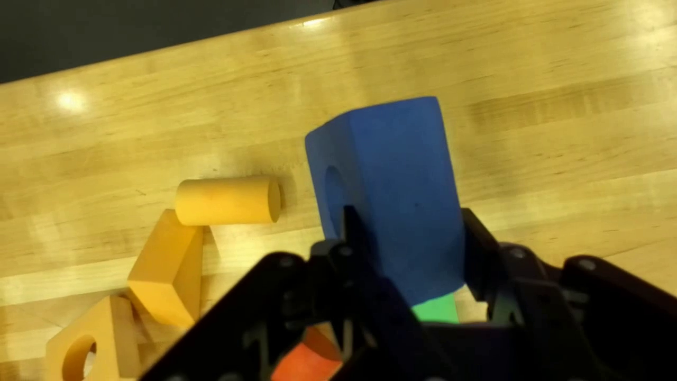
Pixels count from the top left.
camera depth of the holed blue block at (405, 164) - 0.142 meters.
estimated depth of point (203, 185) - 0.306 meters.
depth at point (42, 166) - 0.354 meters.
point (109, 342) range from camera - 0.307 meters.
